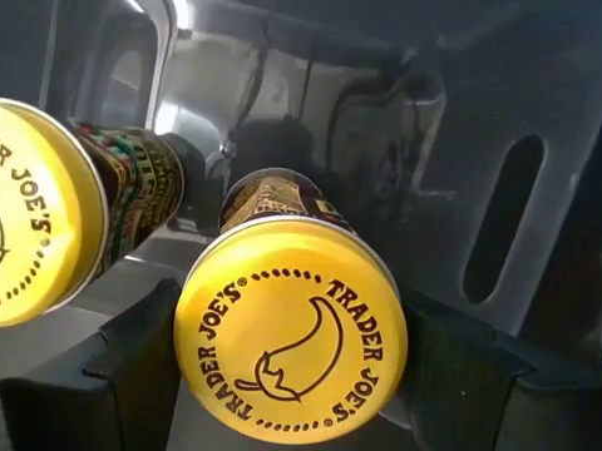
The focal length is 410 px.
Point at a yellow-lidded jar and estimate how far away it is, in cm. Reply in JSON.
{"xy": [291, 328], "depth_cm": 7.9}
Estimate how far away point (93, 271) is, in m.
0.09
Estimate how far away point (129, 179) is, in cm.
11.3
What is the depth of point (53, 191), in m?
0.08
